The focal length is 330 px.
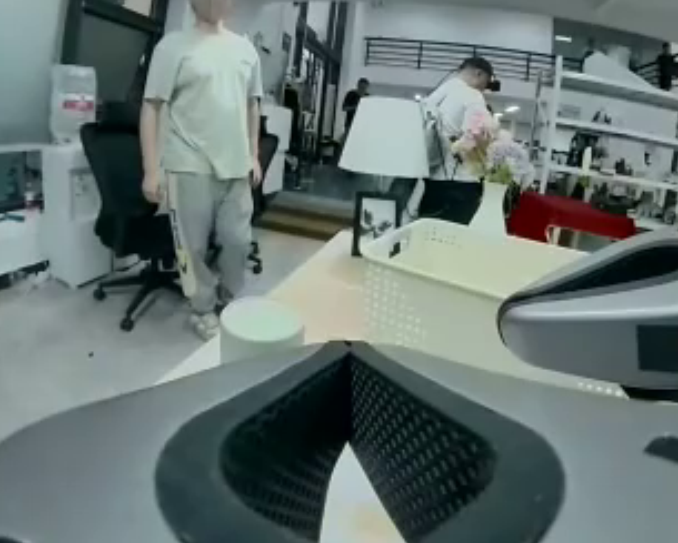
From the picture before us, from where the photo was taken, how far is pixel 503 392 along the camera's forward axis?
0.077 metres

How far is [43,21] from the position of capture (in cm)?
141.1

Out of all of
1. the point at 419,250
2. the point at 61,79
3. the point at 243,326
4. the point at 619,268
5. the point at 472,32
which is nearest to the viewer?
the point at 619,268

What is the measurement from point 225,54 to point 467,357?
1425 mm

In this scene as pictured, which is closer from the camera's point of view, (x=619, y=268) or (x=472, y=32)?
(x=619, y=268)

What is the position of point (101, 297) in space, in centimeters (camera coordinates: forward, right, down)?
(175.9, -135.7, 21.1)

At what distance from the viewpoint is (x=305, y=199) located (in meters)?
3.811

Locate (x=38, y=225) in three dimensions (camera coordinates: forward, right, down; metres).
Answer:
(1.702, -1.870, -0.168)

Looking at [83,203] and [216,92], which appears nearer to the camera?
[216,92]

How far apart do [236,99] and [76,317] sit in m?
1.415

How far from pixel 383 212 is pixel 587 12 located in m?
3.696

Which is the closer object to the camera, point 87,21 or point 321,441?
point 321,441

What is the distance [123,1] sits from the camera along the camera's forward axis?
1.919m

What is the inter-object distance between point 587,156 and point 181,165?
124.25 inches

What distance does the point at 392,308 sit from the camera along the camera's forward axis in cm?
38.0

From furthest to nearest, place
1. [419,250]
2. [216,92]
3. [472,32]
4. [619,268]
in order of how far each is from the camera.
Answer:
[472,32]
[216,92]
[419,250]
[619,268]

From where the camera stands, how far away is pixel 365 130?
68.3 cm

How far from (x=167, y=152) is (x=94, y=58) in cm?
173.7

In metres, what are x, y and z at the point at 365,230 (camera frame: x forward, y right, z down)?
(0.770, 0.061, -0.093)

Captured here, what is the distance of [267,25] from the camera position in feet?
11.221

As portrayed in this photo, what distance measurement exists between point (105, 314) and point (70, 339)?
26.1cm

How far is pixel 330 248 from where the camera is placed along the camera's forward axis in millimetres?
809

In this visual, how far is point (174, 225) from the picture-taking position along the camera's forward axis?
4.777 feet
